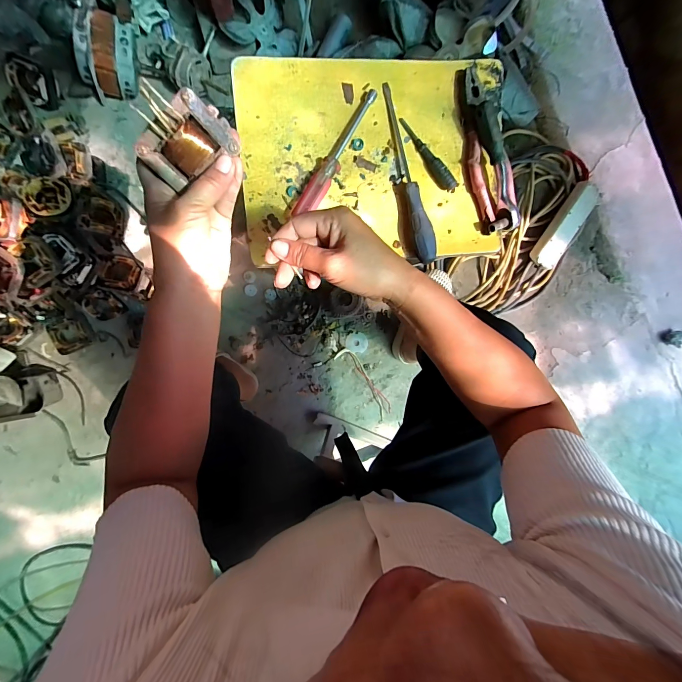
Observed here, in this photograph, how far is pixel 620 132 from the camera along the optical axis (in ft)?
3.013

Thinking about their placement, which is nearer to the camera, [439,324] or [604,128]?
[439,324]

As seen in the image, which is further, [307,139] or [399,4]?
[399,4]

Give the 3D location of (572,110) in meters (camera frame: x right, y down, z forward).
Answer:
(0.651, -0.646, 0.927)

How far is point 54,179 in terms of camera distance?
666 mm

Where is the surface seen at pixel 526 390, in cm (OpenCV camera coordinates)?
(18.5, 4.9, 33.0)

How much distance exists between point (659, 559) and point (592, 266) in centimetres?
100.0

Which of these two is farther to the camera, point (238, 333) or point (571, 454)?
point (238, 333)

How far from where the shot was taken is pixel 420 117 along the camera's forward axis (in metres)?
0.412

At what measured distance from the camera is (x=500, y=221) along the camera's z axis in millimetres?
420

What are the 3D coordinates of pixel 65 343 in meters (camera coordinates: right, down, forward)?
(-0.635, 0.006, 0.760)

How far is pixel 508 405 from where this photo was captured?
13.10 inches

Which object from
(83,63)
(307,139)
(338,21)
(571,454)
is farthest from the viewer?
(338,21)

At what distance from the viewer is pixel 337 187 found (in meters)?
0.410

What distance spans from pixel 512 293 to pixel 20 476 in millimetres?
1324

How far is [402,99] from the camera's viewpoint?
407 mm

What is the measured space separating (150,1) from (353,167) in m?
0.674

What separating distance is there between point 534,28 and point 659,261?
2.364 feet

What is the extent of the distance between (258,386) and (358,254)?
2.128ft

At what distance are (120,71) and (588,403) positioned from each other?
1.406m

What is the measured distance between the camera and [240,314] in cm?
82.8

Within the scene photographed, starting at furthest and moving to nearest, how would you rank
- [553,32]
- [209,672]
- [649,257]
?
[649,257] → [553,32] → [209,672]

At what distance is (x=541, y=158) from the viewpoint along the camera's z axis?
2.856 feet
